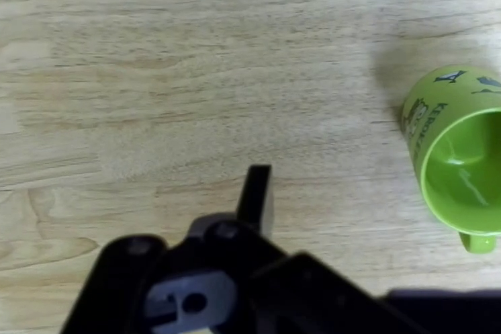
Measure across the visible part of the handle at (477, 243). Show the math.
Real span ≈ 2.2 cm
Edge pixels: (462, 242), (496, 246)
Apparent span = sqrt((496 - 462)^2 + (246 - 242)^2) = 34 px
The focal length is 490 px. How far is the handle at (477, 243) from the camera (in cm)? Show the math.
Depth = focal length * real span / apparent span = 490 * 2.2 / 34 = 31.7 cm
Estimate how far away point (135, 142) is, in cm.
39.7
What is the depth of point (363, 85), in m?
0.371
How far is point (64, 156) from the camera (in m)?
0.404
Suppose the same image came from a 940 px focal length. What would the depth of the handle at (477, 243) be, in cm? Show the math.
Depth = focal length * real span / apparent span = 940 * 2.2 / 34 = 60.8 cm
